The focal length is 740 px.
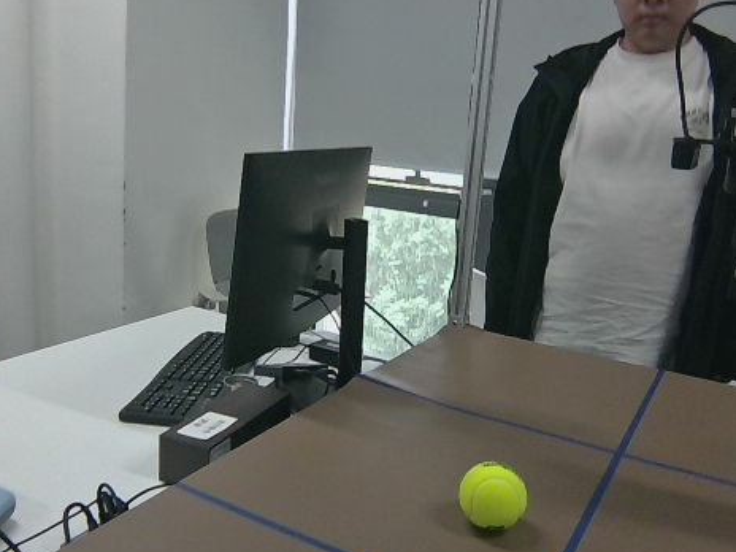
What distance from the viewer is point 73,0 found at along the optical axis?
7.392 ft

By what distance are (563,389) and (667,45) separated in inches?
27.81

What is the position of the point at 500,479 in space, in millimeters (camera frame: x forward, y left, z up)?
(771, -138, -213)

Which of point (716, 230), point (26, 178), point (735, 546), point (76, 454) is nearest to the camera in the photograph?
point (735, 546)

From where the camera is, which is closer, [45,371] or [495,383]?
[495,383]

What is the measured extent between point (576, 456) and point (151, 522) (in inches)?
21.88

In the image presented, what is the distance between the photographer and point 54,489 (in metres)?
0.992

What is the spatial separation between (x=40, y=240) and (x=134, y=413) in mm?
1455

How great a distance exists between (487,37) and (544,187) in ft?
1.117

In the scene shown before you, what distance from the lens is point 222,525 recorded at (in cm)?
75.3

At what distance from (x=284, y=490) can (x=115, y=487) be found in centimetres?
31.2

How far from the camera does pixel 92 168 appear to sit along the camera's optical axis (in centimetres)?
232.1

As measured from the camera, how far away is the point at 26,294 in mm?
2496

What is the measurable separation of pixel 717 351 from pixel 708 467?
510 mm

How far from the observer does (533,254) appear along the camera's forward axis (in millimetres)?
1550

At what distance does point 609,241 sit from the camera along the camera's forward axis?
1.461 metres

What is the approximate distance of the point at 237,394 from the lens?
1193 mm

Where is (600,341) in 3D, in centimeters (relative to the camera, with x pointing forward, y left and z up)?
(149.4, -47.1, -13.3)

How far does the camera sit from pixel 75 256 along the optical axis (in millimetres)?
2401

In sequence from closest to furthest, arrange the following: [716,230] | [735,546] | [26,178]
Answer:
[735,546] → [716,230] → [26,178]

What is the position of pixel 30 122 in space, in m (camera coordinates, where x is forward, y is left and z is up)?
(2.380, 1.093, 0.497)

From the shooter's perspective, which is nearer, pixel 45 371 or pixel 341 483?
pixel 341 483

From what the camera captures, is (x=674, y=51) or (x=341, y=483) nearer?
(x=341, y=483)
